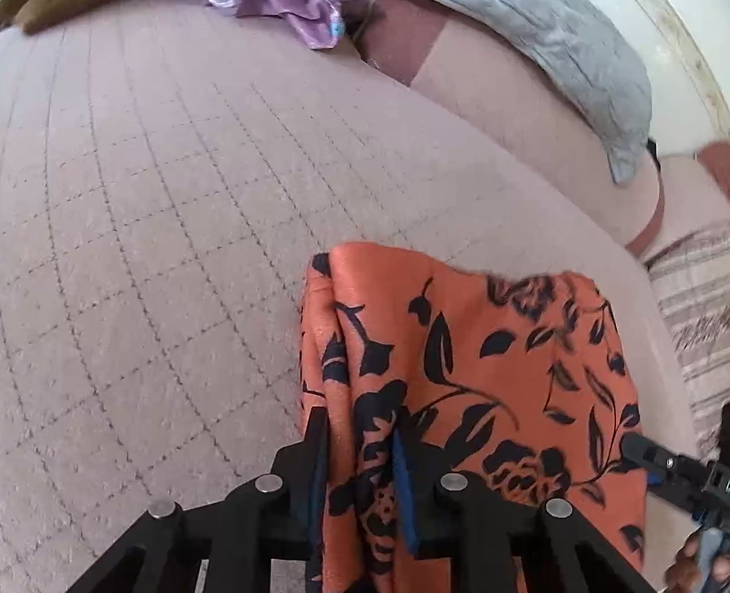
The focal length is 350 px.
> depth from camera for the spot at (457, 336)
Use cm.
Its depth is about 13.0 cm.
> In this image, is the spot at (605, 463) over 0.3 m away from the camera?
no
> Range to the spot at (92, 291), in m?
Somewhere near 0.114 m.
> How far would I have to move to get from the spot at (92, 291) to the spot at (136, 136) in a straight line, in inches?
It comes to 4.2 in.
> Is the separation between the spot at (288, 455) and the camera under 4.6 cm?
no
